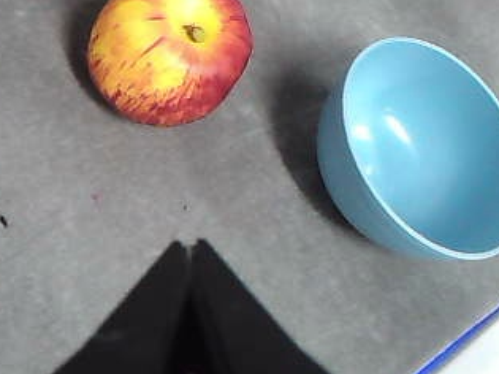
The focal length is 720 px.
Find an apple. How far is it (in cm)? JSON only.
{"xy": [171, 45], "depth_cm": 31.6}
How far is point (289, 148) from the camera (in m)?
0.401
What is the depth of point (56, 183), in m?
0.328
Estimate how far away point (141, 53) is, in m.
0.313
